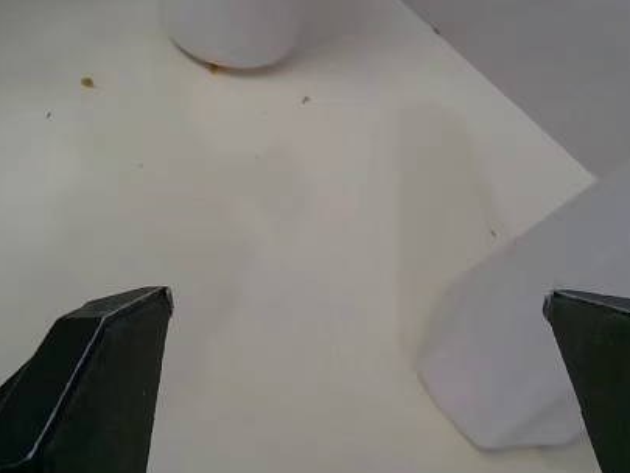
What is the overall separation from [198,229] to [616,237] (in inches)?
7.10

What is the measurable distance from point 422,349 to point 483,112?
0.190 meters

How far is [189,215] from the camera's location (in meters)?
0.296

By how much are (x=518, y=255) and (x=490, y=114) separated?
7.96 inches

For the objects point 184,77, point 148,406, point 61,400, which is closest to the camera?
point 61,400

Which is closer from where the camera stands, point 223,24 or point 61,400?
point 61,400

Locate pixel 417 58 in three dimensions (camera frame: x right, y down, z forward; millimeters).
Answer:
(70, -121, 420)

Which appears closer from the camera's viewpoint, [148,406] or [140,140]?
[148,406]

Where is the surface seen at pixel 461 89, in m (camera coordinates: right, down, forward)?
(0.098, -0.099, 0.415)

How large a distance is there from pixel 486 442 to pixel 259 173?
0.557 ft

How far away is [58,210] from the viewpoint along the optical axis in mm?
275

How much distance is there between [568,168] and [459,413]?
214mm

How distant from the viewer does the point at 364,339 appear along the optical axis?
0.287 m

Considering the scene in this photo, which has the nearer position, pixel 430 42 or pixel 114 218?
pixel 114 218

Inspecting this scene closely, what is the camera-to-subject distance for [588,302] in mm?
92

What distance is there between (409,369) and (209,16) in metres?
0.201

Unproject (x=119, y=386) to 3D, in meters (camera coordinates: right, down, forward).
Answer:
(-0.025, 0.019, 0.077)

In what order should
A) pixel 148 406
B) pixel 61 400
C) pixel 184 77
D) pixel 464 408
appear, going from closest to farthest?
pixel 61 400, pixel 148 406, pixel 464 408, pixel 184 77

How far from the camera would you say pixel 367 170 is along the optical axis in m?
0.348

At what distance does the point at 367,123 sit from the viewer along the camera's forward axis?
0.370 meters

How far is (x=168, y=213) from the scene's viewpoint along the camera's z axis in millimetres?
293

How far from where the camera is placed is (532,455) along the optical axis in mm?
276

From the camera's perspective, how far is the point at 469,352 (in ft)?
0.809
